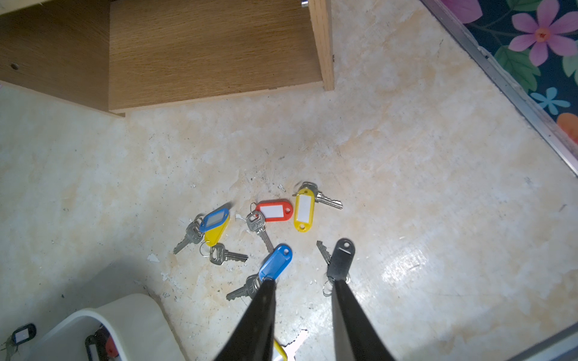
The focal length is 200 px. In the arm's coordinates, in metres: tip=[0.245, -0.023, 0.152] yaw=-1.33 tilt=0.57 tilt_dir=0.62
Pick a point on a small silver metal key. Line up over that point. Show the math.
Small silver metal key: pixel (256, 218)
Where the gripper would land: (324, 231)
Error right in the picture ≈ -0.085 m
Error up in the picture ≈ 0.012 m
Picture right, in the arm's axes = (cos(yaw), sin(yaw)) = (cos(-1.33), sin(-1.33)) = (0.238, -0.971)
Picture up, in the arm's axes = (-sin(yaw), cos(yaw)) = (0.971, 0.238)
Move = error right × picture right + error up × picture up = -0.085 × (0.238, -0.971) + 0.012 × (0.971, 0.238) = (-0.009, 0.085) m
Goal = tip + move = (0.245, -0.023) + (-0.009, 0.085) = (0.236, 0.062) m
Length of the move = √((-0.009)² + 0.085²) = 0.085 m
Lined up before the move (within 0.02 m)? 0.085 ≥ 0.02, so no
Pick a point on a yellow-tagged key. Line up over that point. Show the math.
Yellow-tagged key: pixel (306, 196)
Where the gripper would land: (324, 231)
Error right in the picture ≈ -0.022 m
Error up in the picture ≈ 0.038 m
Picture right, in the arm's axes = (cos(yaw), sin(yaw)) = (cos(-1.33), sin(-1.33)) = (0.238, -0.971)
Picture up, in the arm's axes = (-sin(yaw), cos(yaw)) = (0.971, 0.238)
Move = error right × picture right + error up × picture up = -0.022 × (0.238, -0.971) + 0.038 × (0.971, 0.238) = (0.032, 0.030) m
Goal = tip + move = (0.245, -0.023) + (0.032, 0.030) = (0.277, 0.007) m
Length of the move = √(0.032² + 0.030²) = 0.044 m
Lined up before the move (within 0.02 m)? 0.044 ≥ 0.02, so no
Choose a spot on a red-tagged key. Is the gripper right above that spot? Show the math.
Red-tagged key: pixel (275, 209)
Where the gripper would land: (324, 231)
Error right in the picture ≈ -0.059 m
Error up in the picture ≈ 0.023 m
Picture right, in the arm's axes = (cos(yaw), sin(yaw)) = (cos(-1.33), sin(-1.33)) = (0.238, -0.971)
Picture up, in the arm's axes = (-sin(yaw), cos(yaw)) = (0.971, 0.238)
Move = error right × picture right + error up × picture up = -0.059 × (0.238, -0.971) + 0.023 × (0.971, 0.238) = (0.008, 0.063) m
Goal = tip + move = (0.245, -0.023) + (0.008, 0.063) = (0.253, 0.040) m
Length of the move = √(0.008² + 0.063²) = 0.064 m
Lined up (within 0.02 m)? 0.064 ≥ 0.02, so no
